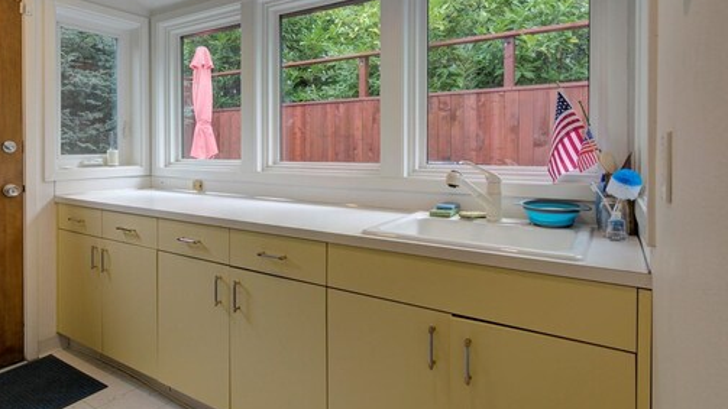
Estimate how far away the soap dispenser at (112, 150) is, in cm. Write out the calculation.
Edge pixels: (112, 131), (112, 166)
True size ≈ 23.6 cm
Apparent size = 166 - 131 = 35 px
Focal length ≈ 440 px
Distance = focal length * true size / apparent size = 440 * 23.6 / 35 = 296.7 cm
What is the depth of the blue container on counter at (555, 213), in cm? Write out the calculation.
Edge pixels: (522, 209), (580, 212)
True size ≈ 21.7 cm
Apparent size = sqrt((580 - 522)^2 + (212 - 209)^2) = 58 px
Distance = focal length * true size / apparent size = 440 * 21.7 / 58 = 164.6 cm
